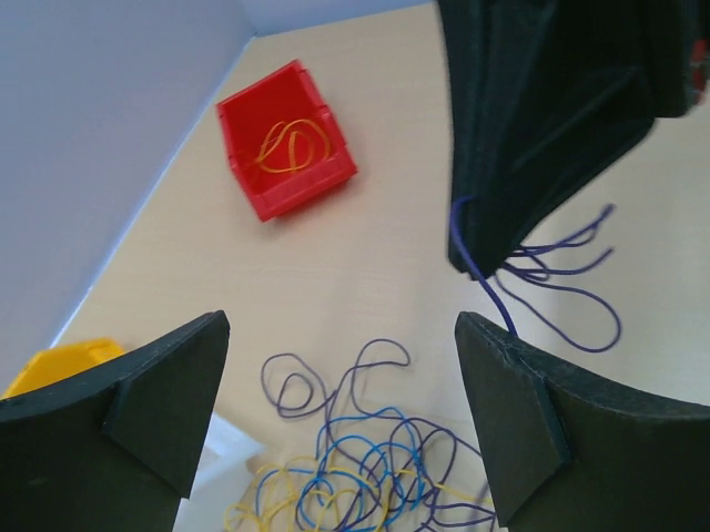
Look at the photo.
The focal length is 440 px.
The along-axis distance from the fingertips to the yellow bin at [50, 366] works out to 0.110m.
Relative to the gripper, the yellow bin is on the left.
